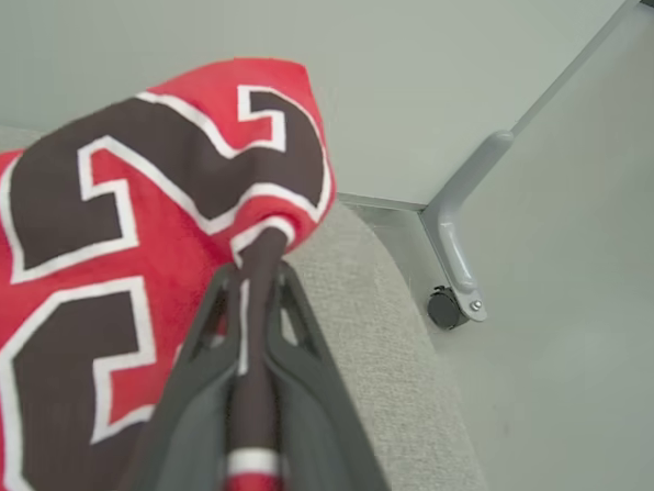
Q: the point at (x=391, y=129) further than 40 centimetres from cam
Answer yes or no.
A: yes
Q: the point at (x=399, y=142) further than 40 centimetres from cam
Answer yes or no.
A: yes
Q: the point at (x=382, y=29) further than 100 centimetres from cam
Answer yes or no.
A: no
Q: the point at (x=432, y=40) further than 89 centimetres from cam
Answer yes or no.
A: no
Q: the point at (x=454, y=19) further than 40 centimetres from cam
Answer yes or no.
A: yes
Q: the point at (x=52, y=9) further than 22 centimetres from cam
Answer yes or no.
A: yes
